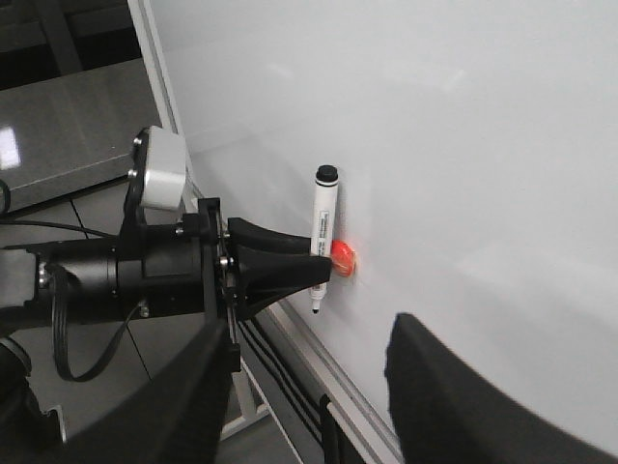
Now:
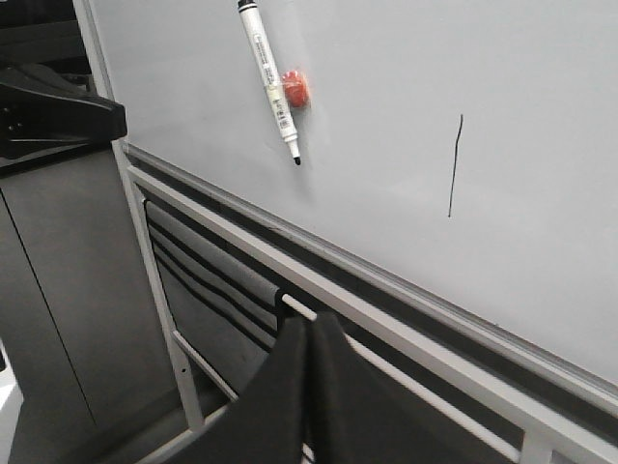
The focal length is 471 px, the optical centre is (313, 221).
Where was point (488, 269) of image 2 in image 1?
out of view
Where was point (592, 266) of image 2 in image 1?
out of view
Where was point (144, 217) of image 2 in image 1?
hidden
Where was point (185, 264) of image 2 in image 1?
hidden
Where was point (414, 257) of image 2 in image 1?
out of view
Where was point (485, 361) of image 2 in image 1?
out of view
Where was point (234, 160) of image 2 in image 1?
hidden
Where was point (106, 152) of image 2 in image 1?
hidden
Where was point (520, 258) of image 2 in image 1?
out of view
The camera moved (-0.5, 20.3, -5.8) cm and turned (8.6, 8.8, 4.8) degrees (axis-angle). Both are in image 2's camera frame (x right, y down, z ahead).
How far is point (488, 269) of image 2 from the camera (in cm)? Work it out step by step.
Match in image 1: out of view, so can't triangulate
Depth: about 32.5 cm
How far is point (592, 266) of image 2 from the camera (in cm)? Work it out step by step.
Match in image 1: out of view, so can't triangulate
Depth: about 27.1 cm
